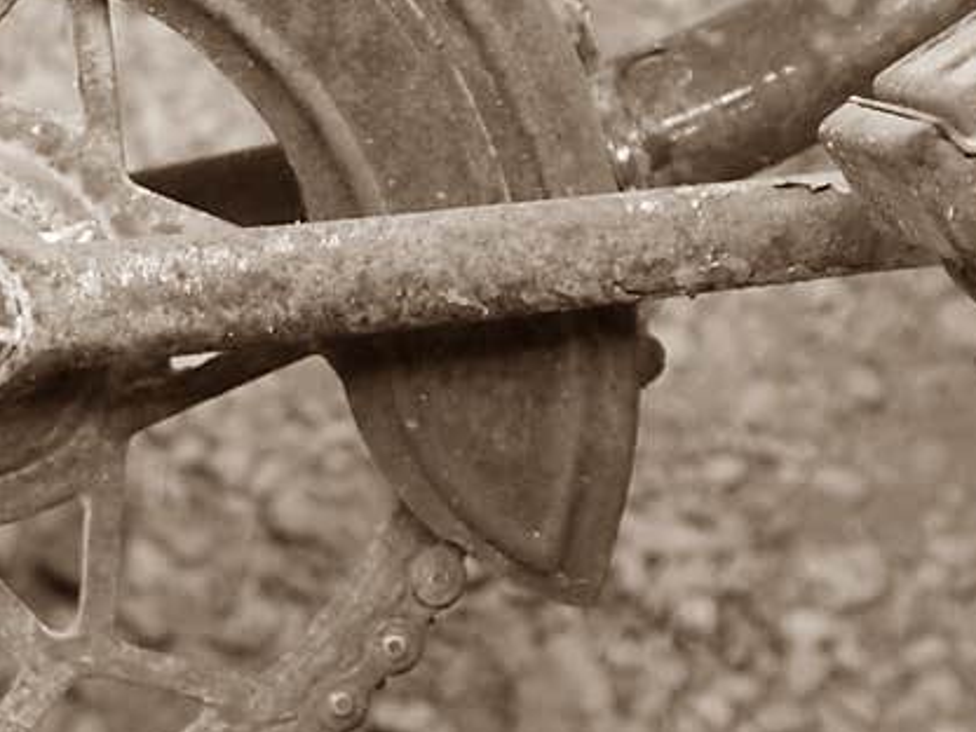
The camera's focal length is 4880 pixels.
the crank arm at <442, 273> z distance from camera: 70.1 centimeters
